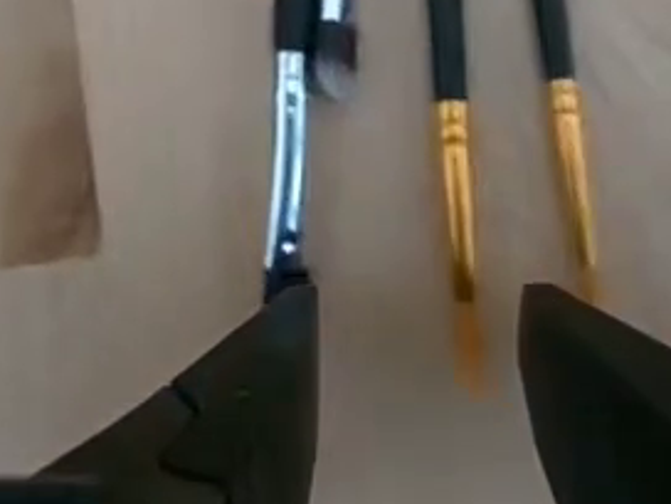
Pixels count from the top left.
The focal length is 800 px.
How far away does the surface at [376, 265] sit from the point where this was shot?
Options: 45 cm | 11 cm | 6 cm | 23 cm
11 cm

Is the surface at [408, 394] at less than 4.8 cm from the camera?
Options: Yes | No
No

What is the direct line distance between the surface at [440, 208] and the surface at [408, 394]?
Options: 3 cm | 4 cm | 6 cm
3 cm

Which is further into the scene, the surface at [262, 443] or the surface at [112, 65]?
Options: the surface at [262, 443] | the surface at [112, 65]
the surface at [112, 65]

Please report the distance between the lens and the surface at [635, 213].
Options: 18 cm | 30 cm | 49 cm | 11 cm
11 cm

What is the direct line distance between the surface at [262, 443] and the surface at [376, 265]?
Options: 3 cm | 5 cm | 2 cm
5 cm

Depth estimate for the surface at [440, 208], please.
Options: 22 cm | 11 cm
11 cm

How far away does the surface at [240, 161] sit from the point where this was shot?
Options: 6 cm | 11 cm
11 cm

